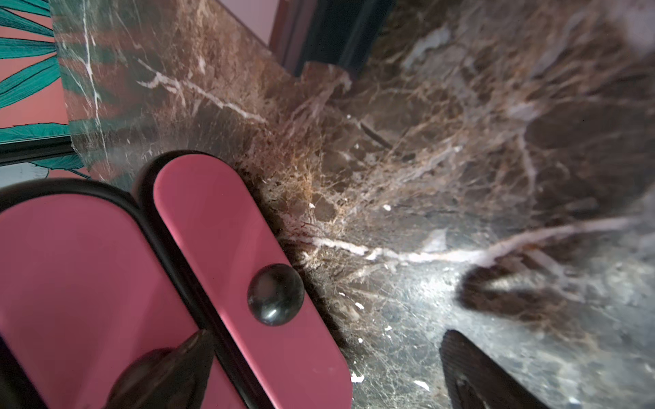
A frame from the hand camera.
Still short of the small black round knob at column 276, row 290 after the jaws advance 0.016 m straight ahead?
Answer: Yes.
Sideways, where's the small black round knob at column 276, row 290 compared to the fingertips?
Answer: Left: 2.6 cm.
